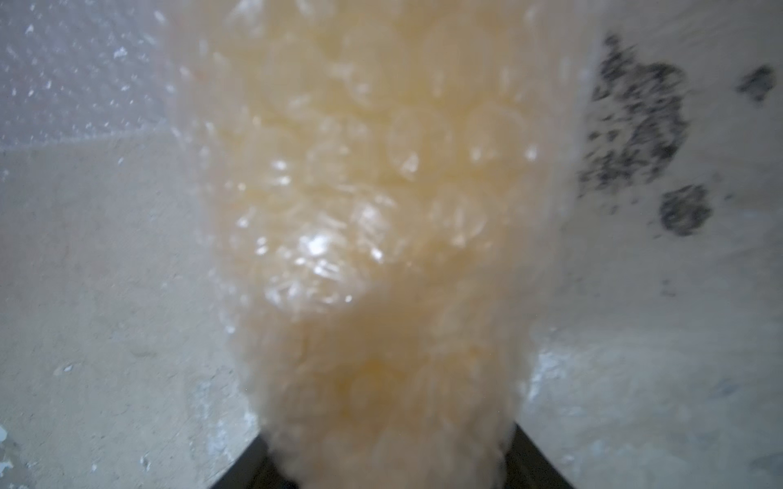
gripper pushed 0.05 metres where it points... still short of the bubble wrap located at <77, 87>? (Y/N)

Y.

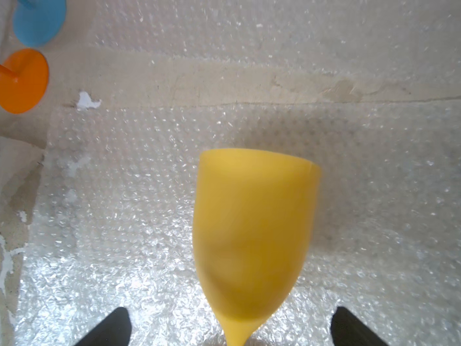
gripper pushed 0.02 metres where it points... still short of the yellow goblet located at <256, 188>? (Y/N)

Y.

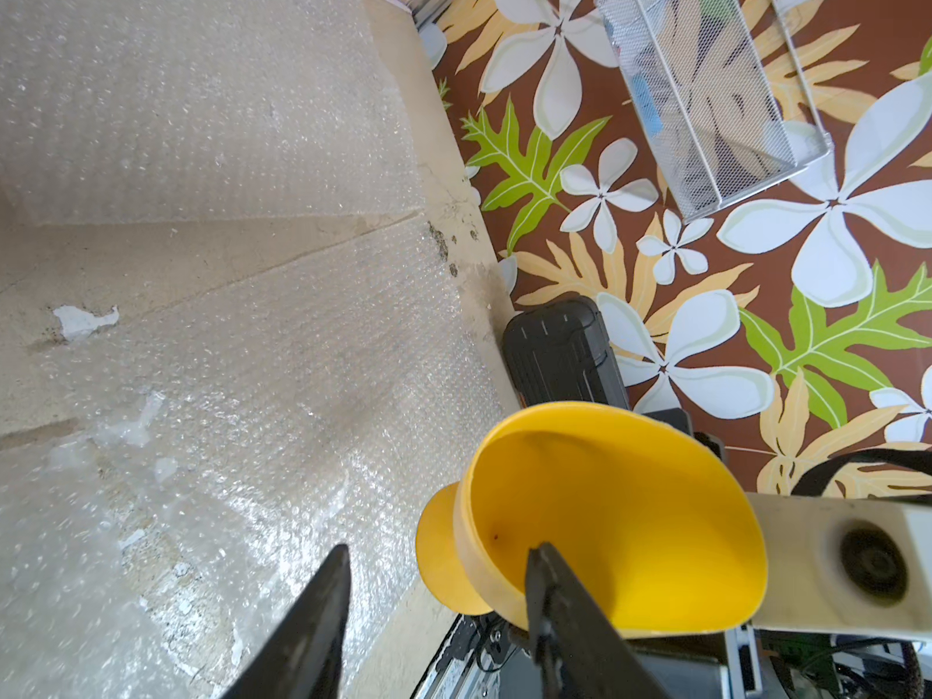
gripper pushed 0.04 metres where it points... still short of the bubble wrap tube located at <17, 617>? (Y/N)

Y.

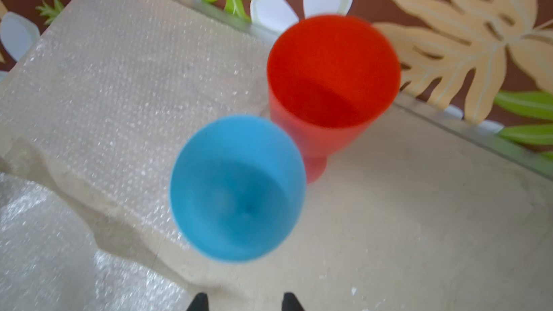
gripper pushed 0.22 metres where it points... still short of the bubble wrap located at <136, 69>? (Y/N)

Y.

